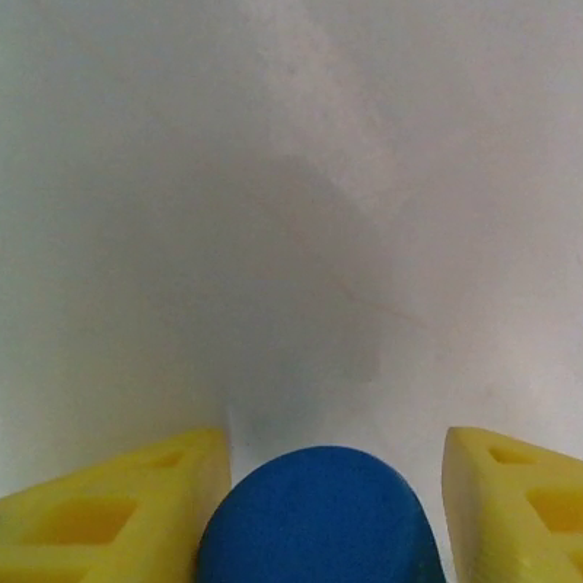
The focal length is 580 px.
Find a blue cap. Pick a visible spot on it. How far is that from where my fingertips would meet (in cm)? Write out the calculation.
Where the fingertips would meet: at (335, 457), depth ≈ 9.4 cm
Blue cap: at (318, 522), depth ≈ 6.8 cm
Forward = object depth − fingertip depth = 6.8 − 9.4 = -2.6 cm
Right of the fingertips ≈ -0.2 cm
Down from the fingertips ≈ -0.2 cm
Distance = √(forward² + right² + down²) = √((-2.6)² + (-0.2)² + (-0.2)²) = 2.6 cm
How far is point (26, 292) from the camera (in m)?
0.074
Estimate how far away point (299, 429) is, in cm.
9.8
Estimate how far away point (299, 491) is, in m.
0.072
